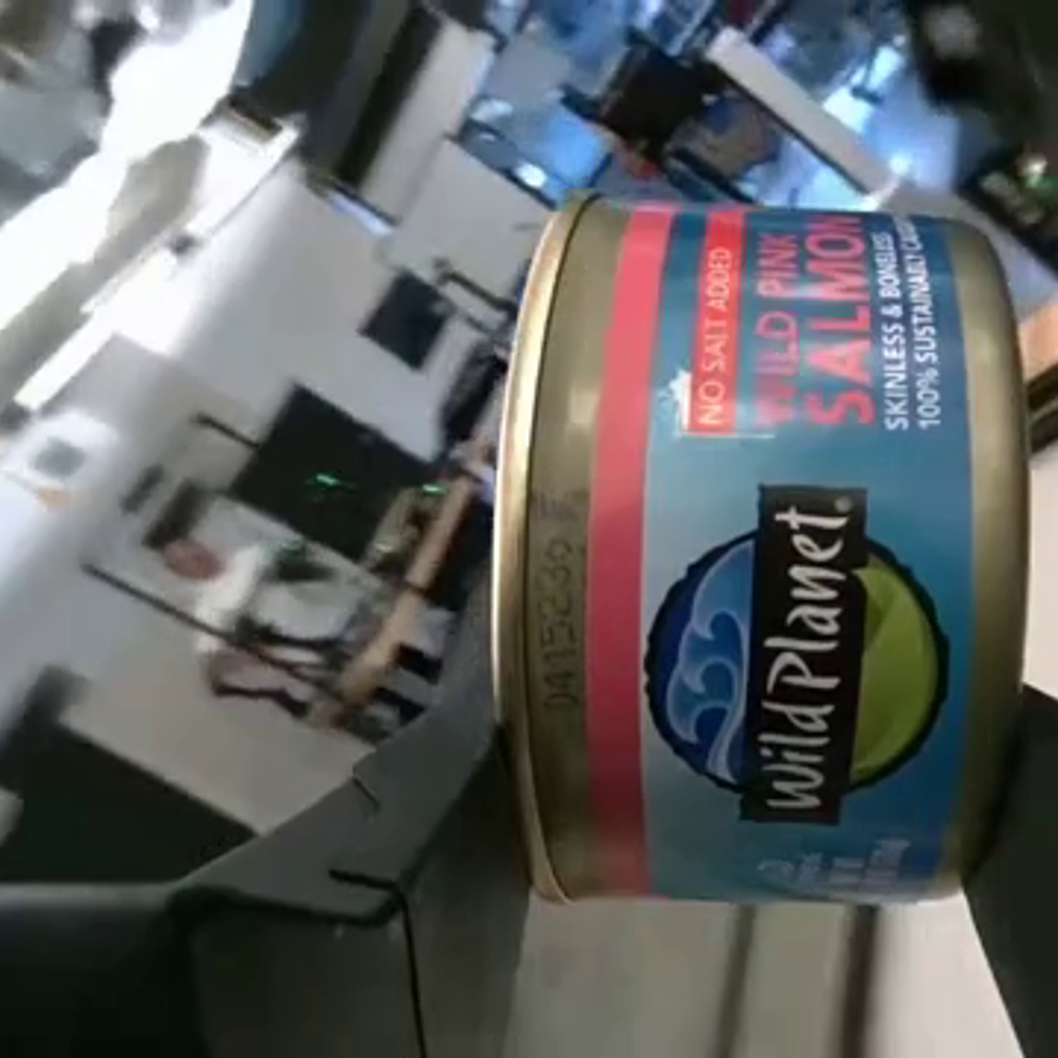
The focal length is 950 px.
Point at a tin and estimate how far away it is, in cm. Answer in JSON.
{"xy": [762, 562], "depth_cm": 8.0}
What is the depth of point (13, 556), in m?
3.577
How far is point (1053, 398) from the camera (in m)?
0.794
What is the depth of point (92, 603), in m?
3.647
